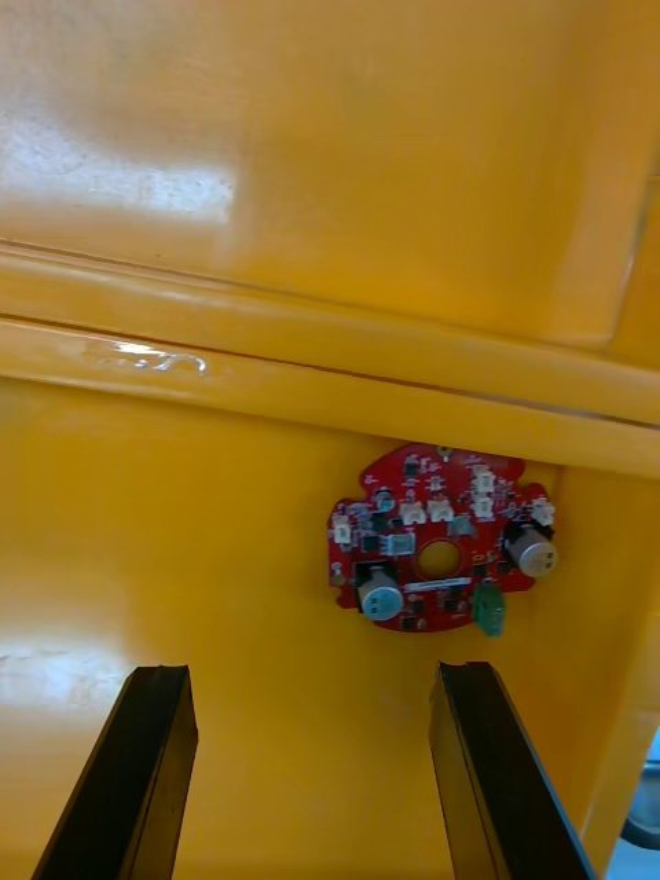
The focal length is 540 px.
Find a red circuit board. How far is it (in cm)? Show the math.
Position in the image: (395, 490)
Endpoints: (327, 523), (504, 552)
Size in the image = sqrt((504 - 327)^2 + (552 - 523)^2) = 179 px
Real size: about 7.5 cm
Distance = focal length * real size / size in the image = 540 * 7.5 / 179 = 22.6 cm
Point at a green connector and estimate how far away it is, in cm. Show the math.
Position in the image: (488, 609)
Endpoints: (488, 583), (488, 635)
Size in the image = 635 - 583 = 52 px
Real size: about 2.1 cm
Distance = focal length * real size / size in the image = 540 * 2.1 / 52 = 21.8 cm
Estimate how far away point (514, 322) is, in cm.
21.2
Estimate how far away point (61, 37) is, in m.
0.179
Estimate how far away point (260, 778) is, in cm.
24.4
